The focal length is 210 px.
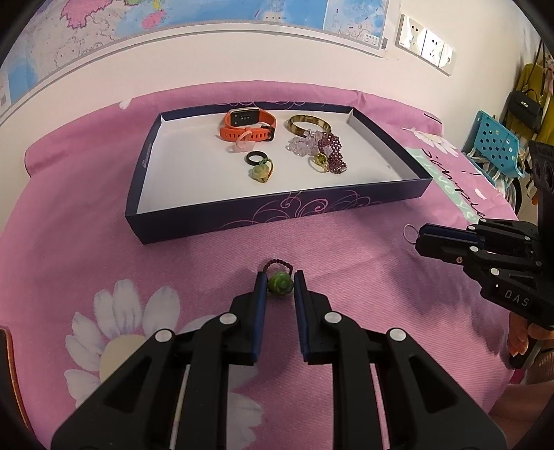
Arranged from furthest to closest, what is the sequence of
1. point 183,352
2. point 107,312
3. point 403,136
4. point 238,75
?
point 403,136 > point 238,75 > point 107,312 > point 183,352

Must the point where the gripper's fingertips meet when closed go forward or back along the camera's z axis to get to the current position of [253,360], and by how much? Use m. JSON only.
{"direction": "back", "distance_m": 0.063}

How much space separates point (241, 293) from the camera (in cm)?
12.7

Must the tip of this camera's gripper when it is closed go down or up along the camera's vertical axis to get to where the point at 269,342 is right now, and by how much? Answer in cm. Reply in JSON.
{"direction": "down", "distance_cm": 3.4}

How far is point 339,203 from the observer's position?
173mm

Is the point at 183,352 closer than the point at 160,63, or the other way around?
the point at 183,352

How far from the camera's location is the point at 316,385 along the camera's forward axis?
94 mm

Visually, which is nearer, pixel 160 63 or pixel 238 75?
pixel 160 63

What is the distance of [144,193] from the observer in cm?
16.8

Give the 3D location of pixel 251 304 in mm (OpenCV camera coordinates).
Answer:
(-12, 36, 91)

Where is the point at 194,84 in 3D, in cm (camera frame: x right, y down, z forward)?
(-13.7, -22.6, 27.4)

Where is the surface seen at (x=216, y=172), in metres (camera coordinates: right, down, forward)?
(-0.060, -0.049, 0.195)

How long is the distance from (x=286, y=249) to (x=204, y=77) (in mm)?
309

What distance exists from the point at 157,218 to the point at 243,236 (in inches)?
2.50

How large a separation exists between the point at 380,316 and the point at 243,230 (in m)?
0.118

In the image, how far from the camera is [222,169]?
7.81 inches

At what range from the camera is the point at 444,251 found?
11.8 centimetres

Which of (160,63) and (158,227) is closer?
(158,227)

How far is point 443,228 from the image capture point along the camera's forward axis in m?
0.134

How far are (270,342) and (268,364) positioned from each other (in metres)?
0.014

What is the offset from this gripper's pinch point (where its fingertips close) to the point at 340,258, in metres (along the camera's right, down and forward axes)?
(0.046, -0.009, 0.022)

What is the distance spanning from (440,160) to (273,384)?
1.415 feet

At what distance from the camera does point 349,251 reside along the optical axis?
158 mm

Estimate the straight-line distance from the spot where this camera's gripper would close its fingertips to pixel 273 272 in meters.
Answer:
0.009

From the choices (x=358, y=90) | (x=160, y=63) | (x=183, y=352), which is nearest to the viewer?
(x=183, y=352)

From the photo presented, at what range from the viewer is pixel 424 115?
425 mm

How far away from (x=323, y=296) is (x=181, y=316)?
0.085 metres
